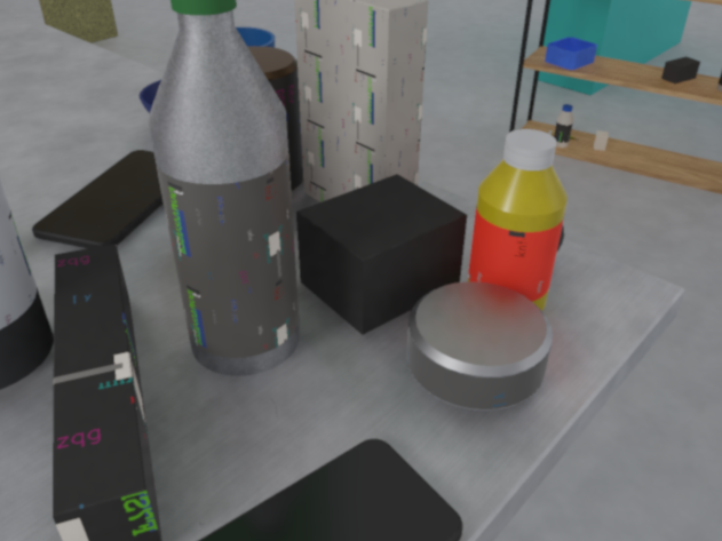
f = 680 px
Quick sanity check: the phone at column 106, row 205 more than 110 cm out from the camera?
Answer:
No
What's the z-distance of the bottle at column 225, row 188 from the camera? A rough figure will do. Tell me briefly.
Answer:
Around 34 cm.
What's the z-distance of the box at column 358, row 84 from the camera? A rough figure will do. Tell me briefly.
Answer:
49 cm or so.
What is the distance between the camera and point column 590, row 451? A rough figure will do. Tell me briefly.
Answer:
Roughly 116 cm.
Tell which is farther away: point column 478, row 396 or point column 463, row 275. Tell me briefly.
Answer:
Point column 463, row 275 is further away.
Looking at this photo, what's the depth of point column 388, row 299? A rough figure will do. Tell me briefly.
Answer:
Looks like 44 cm.
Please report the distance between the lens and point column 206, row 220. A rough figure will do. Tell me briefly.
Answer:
35 cm or so.
